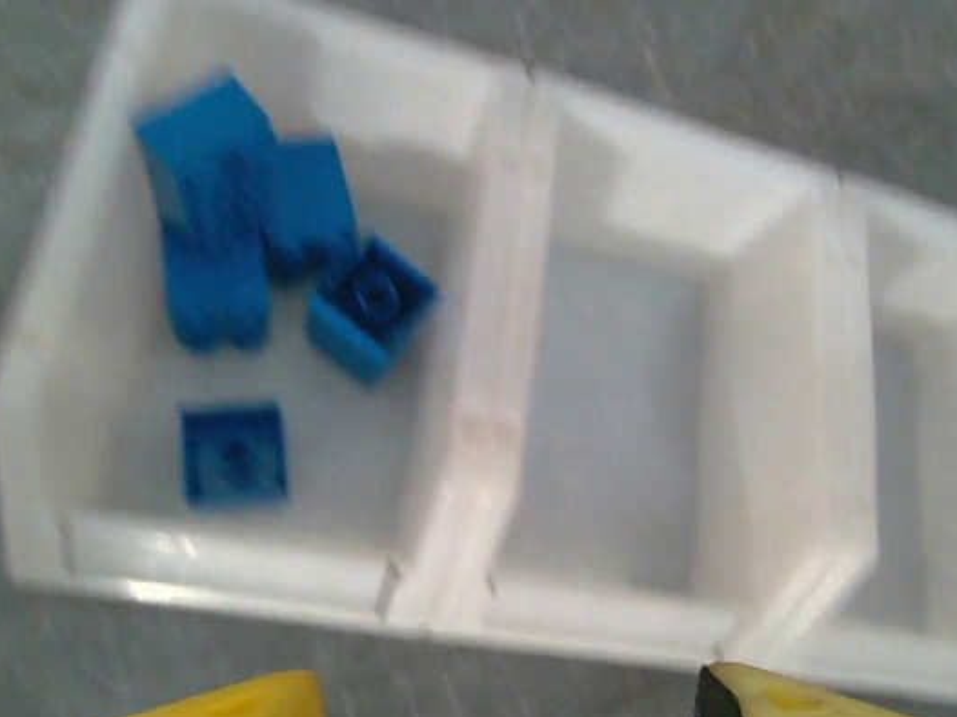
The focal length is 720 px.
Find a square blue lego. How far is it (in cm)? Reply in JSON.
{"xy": [233, 444], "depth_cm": 23.3}
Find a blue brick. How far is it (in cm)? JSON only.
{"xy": [310, 219], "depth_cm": 24.7}
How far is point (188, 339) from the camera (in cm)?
24.4
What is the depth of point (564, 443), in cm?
28.9
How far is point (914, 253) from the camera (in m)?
0.285
